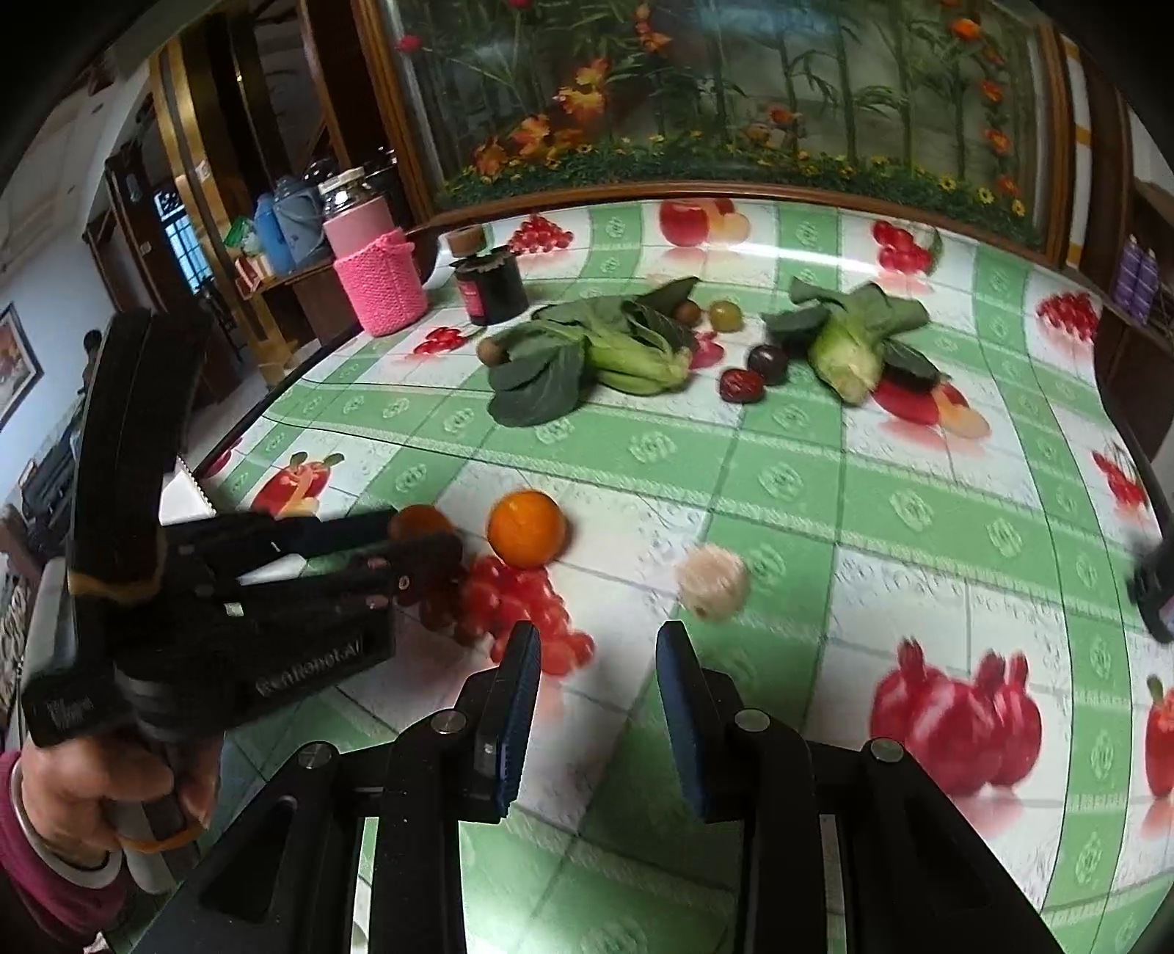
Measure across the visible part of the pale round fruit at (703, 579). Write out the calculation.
Actual size ≈ 2.9 cm
Opposite edges: (675, 567), (746, 598)
Size in pixels = √((746 − 675)² + (598 − 567)²) = 77 px
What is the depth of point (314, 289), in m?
1.221
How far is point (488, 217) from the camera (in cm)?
106.4
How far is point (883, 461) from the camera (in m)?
0.198
